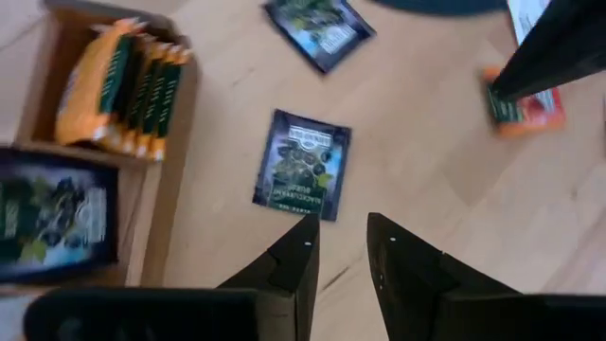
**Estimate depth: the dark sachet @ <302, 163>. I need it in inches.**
Approximately 9.3 in.

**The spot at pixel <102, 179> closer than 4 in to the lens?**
no

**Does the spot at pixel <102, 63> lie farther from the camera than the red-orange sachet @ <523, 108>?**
no

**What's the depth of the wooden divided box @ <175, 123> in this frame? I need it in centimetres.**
Roughly 17.5 cm.

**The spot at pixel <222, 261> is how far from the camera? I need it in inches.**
8.7 in, roughly.

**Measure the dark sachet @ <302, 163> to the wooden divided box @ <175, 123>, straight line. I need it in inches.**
~3.8 in

